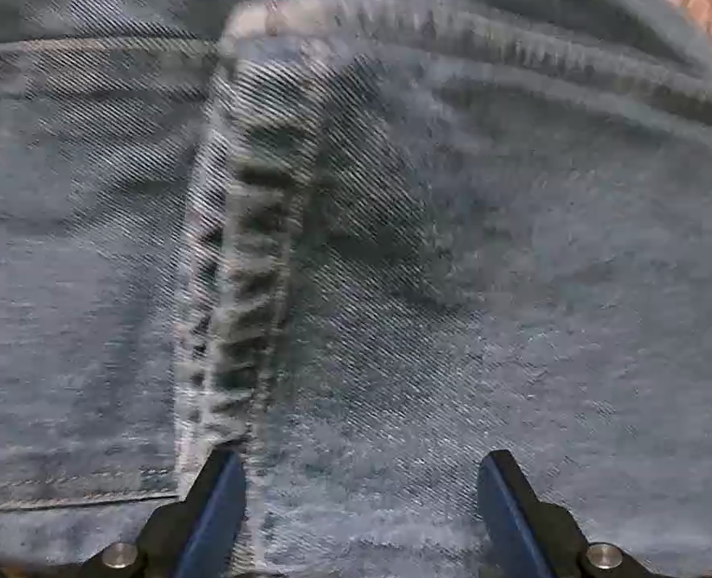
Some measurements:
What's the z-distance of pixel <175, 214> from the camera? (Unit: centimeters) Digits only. 12.5
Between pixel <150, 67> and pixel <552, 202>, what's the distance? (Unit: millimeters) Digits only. 124
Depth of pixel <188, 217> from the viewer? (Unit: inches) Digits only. 4.9
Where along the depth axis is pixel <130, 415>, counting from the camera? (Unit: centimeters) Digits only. 12.1
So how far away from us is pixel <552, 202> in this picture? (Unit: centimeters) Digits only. 13.8
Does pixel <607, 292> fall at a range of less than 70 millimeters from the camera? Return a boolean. false
